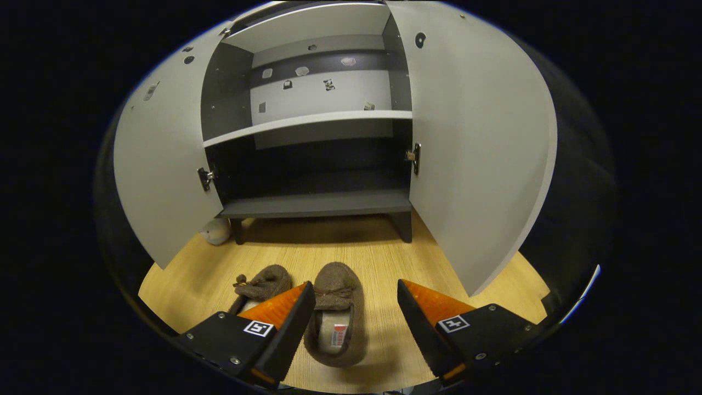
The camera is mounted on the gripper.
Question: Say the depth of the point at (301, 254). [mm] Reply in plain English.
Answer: 386 mm, roughly.

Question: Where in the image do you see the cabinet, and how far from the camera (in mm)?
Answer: (317, 202), 380 mm

